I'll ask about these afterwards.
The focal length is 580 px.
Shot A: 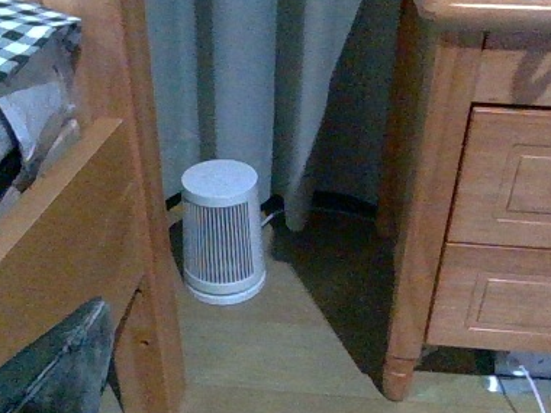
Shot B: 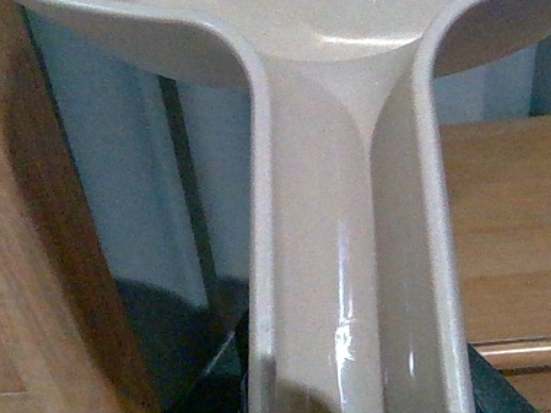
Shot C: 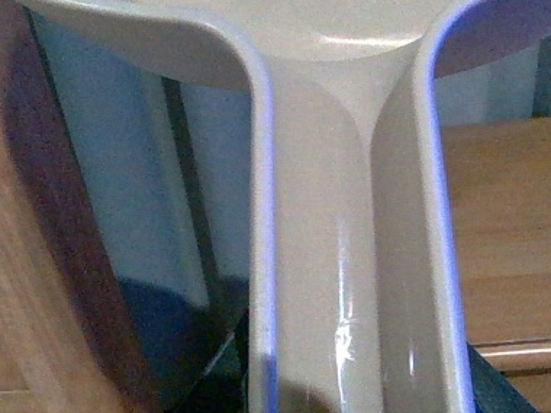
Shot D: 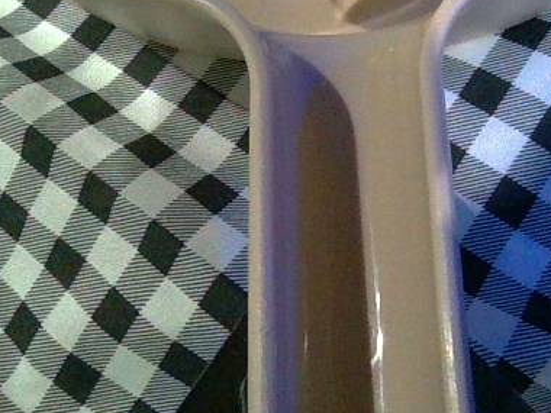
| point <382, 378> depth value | 84 mm |
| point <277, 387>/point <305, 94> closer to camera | Point <277, 387> |
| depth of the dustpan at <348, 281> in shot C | 100 mm |
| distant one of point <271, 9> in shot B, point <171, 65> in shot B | Point <271, 9> in shot B |
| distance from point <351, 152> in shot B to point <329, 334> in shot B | 33 mm |
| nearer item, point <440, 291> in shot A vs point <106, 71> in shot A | Point <106, 71> in shot A |
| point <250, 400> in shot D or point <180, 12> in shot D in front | Point <250, 400> in shot D |
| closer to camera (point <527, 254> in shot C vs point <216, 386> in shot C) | Point <216, 386> in shot C |
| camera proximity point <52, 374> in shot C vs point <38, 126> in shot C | Point <38, 126> in shot C |
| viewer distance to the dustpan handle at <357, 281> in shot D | 89 mm |
